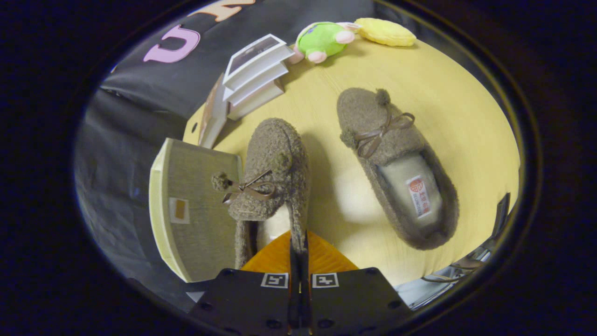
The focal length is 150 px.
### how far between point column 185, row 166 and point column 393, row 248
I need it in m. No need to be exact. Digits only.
0.34

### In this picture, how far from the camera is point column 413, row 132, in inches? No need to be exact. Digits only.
4

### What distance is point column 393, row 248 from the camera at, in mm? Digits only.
162

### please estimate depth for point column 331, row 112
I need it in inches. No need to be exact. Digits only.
10

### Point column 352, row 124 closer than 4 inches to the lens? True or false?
False

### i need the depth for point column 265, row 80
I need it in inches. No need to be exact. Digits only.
11

